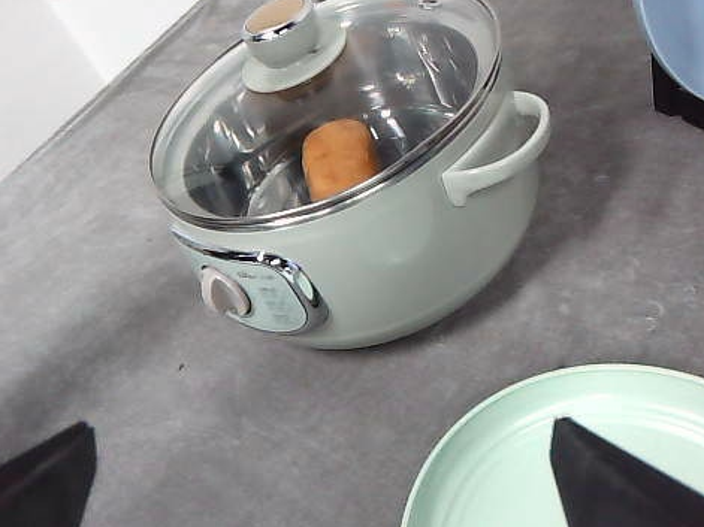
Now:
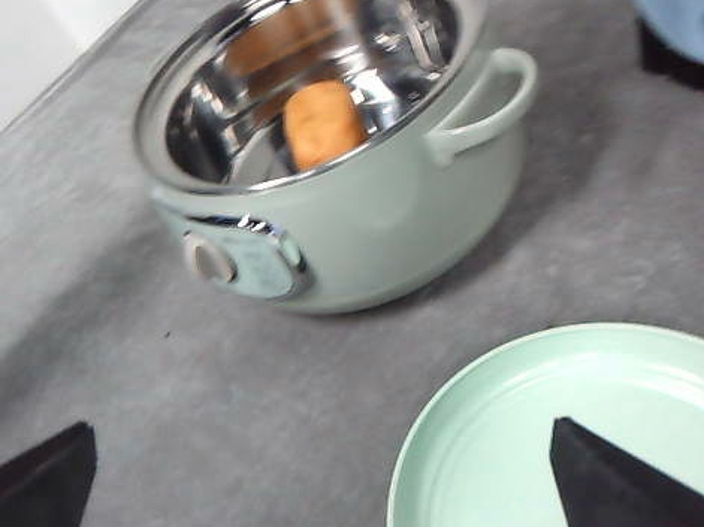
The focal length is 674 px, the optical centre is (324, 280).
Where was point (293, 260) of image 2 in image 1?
[307, 295]
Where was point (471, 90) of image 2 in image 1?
[487, 130]
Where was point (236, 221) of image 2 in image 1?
[252, 257]
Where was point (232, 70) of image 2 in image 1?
[251, 107]
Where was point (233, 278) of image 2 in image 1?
[248, 312]
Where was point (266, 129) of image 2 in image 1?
[283, 165]
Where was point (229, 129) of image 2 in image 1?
[246, 164]
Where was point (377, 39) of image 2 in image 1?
[394, 78]
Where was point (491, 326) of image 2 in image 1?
[503, 364]
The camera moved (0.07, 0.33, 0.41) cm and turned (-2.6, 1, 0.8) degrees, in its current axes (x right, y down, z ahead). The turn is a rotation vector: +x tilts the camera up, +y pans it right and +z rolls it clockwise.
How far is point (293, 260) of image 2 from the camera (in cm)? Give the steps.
Match in image 1: (307, 295)
Lens distortion: small
Corrected for the turn = (307, 295) rotated by (2.6, -1, -0.8) degrees = (295, 265)
Disparity in y = 265 - 260 = 5 px, too small to triangulate
Depth ≈ 38.7 cm
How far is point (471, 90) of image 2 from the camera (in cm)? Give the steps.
Match in image 1: (487, 130)
Lens distortion: small
Corrected for the turn = (487, 130) rotated by (2.6, -1, -0.8) degrees = (474, 96)
Disparity in y = 96 - 90 = 6 px, too small to triangulate
Depth ≈ 36.3 cm
